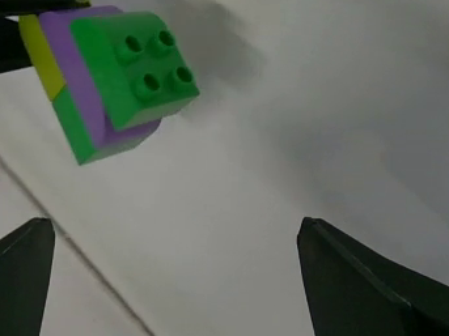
(1) To drag a selection box from the center of the purple brick @ 54,22 to the center of the green brick @ 142,75 in top-origin pixel coordinates, would the y displacement be positive or negative? Return JSON.
Solution: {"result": "positive"}
(2) Which direction, right or left, in the image should the purple brick @ 54,22 be carried to place it onto the green brick @ 142,75? Return JSON.
Solution: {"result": "right"}
(3) Seen from behind a backlit sign showing this photo, does the green brick @ 142,75 appear to the right or left of the purple brick @ 54,22? Return JSON.
Solution: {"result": "left"}
